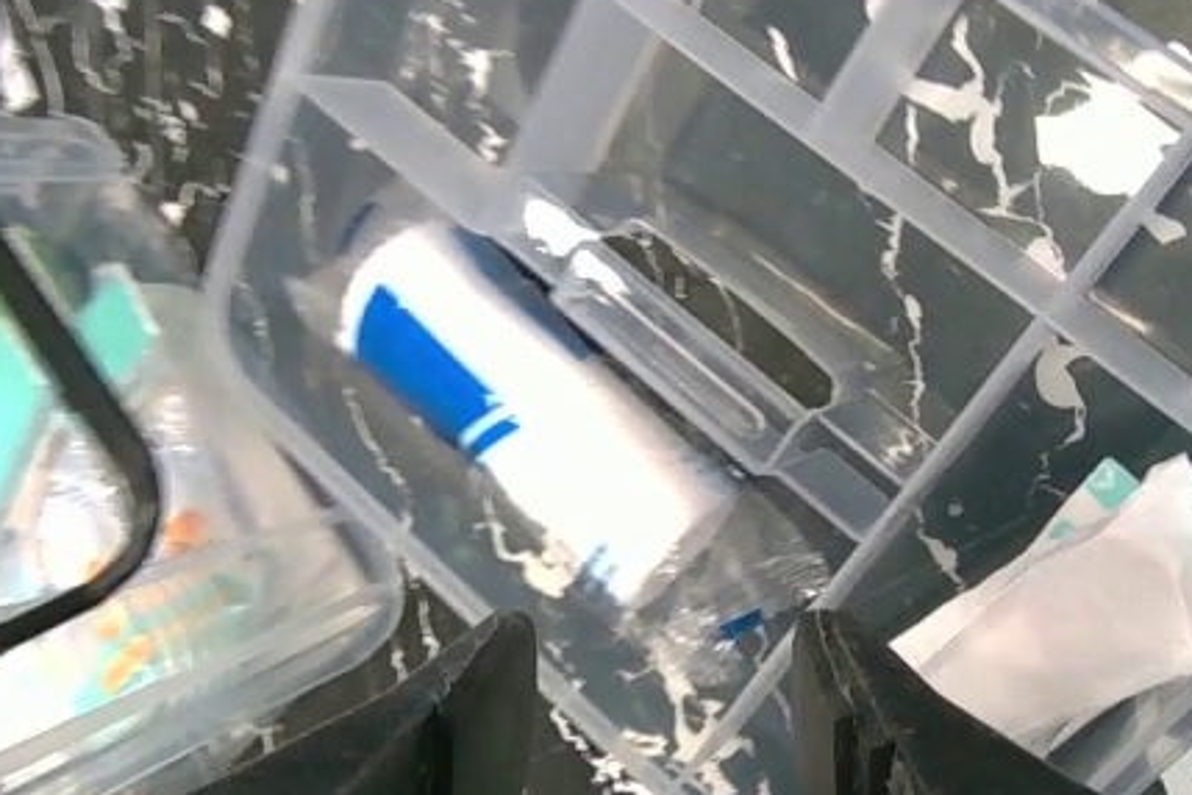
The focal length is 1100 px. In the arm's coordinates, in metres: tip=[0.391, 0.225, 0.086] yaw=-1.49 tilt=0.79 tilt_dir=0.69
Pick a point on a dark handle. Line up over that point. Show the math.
Dark handle: at (98, 412)
Spot straight below the gripper: (846, 515)
Error right in the image ~ -0.112 m
Error up in the image ~ 0.020 m
Image right, in the arm's axes = (cos(yaw), sin(yaw)) = (cos(-1.49), sin(-1.49)) = (0.081, -0.997)
Image up, in the arm's axes = (-sin(yaw), cos(yaw)) = (0.997, 0.081)
Move = error right * image right + error up * image up = -0.112 * (0.081, -0.997) + 0.020 * (0.997, 0.081) = (0.011, 0.113) m
New position = tip + move = (0.391, 0.225) + (0.011, 0.113) = (0.402, 0.338) m
Distance to move = sqrt(0.011**2 + 0.113**2) = 0.114 m
Lined up already (within 0.02 m)? 0.114 >= 0.02, so no
